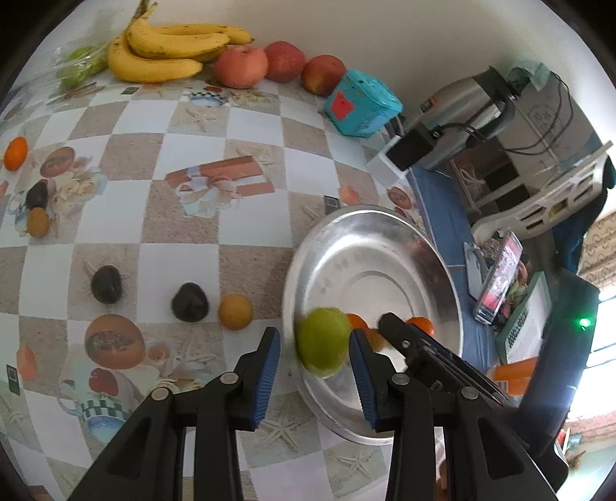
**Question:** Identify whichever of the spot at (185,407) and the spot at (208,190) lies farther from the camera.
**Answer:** spot at (208,190)

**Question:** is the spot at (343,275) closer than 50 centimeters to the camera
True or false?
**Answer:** True

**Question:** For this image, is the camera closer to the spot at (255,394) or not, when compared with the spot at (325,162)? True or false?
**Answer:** True

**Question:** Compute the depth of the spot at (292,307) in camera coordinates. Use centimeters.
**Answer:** 15.9

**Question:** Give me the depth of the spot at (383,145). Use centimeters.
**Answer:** 35.3

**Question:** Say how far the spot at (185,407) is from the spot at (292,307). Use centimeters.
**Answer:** 10.3

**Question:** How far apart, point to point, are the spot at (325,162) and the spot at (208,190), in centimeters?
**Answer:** 14.6

